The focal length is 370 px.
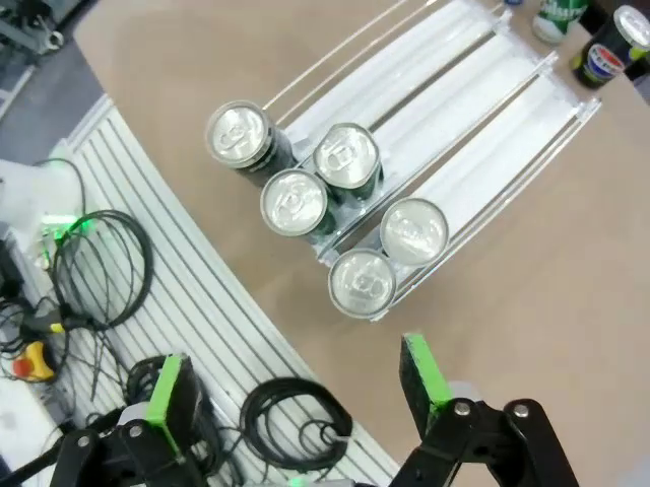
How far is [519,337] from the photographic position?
15.05 inches

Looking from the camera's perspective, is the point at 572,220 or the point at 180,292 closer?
the point at 572,220

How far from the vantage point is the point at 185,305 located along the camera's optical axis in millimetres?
593

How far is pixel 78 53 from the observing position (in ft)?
4.912

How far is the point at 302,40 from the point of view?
1.374 feet

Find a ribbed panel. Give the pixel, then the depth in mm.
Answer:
(153,274), 600 mm

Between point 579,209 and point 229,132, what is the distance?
0.397 metres

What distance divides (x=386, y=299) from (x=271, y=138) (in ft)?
0.503

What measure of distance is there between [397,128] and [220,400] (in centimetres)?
51.1

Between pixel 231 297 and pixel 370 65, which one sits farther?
pixel 231 297

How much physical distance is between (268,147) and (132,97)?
324 millimetres

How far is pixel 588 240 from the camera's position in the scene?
36.9 cm

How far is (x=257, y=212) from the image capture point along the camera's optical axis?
0.424 m

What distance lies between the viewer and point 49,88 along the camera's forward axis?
5.015 ft

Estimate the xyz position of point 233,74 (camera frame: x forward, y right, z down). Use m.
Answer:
(0.431, -0.120, -0.231)

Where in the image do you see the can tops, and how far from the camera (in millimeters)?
[294, 200], 275 millimeters

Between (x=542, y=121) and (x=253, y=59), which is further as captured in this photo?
(x=253, y=59)

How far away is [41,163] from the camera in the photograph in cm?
61.8

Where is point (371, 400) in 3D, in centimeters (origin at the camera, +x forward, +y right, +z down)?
(40.6, 5.3, 17.3)
